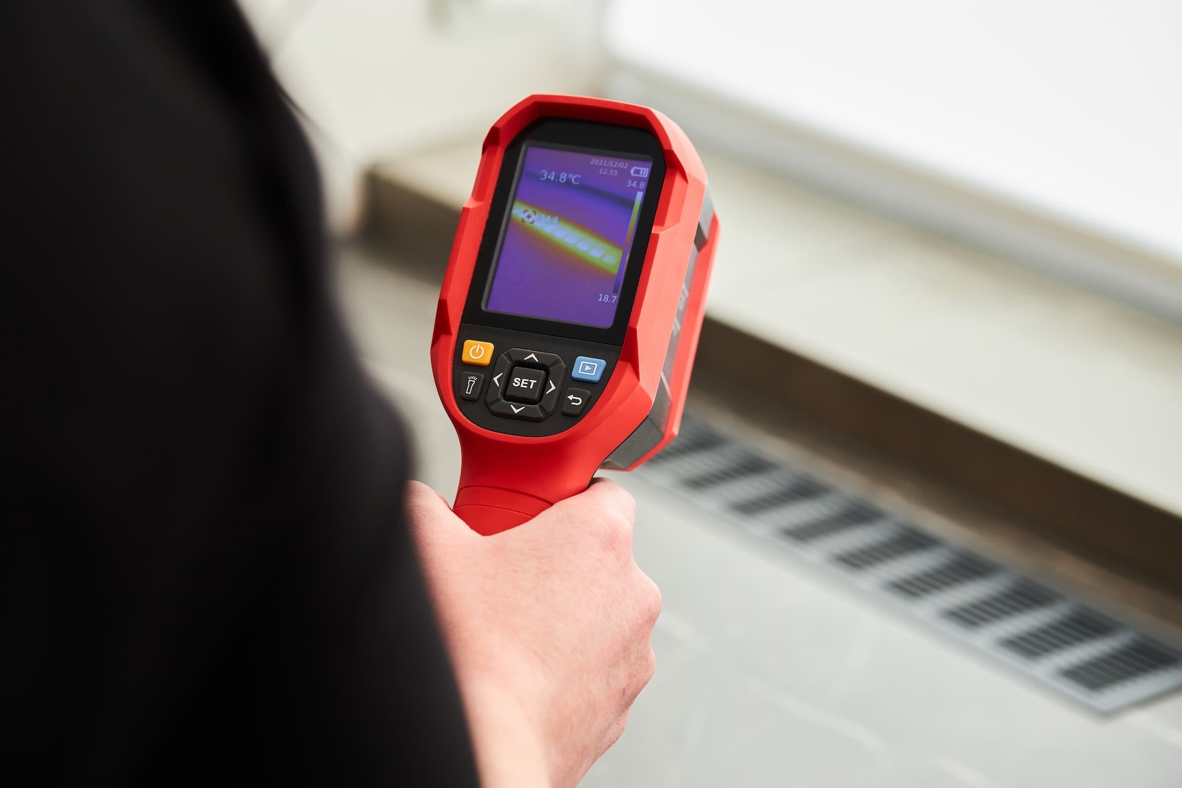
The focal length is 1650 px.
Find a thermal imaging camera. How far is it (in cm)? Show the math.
Position in the image: (570, 301)
Endpoints: (513, 525), (619, 103)
Size in the image = sqrt((619 - 513)**2 + (525 - 103)**2) = 435 px
Actual size ~ 14.5 cm
Distance = focal length * actual size / size in the image = 1650 * 14.5 / 435 = 55.0 cm
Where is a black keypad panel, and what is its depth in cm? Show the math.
Position in the image: (527, 382)
Endpoints: (454, 384), (610, 377)
Size in the image = sqrt((610 - 454)**2 + (384 - 377)**2) = 156 px
Actual size ~ 5.1 cm
Distance = focal length * actual size / size in the image = 1650 * 5.1 / 156 = 53.9 cm
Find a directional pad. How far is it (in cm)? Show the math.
Position in the image: (525, 384)
Endpoints: (488, 409), (562, 360)
Size in the image = sqrt((562 - 488)**2 + (409 - 360)**2) = 89 px
Actual size ~ 2.9 cm
Distance = focal length * actual size / size in the image = 1650 * 2.9 / 89 = 53.8 cm
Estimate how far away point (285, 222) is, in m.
0.317
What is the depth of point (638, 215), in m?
0.552
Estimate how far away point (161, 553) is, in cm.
31.4
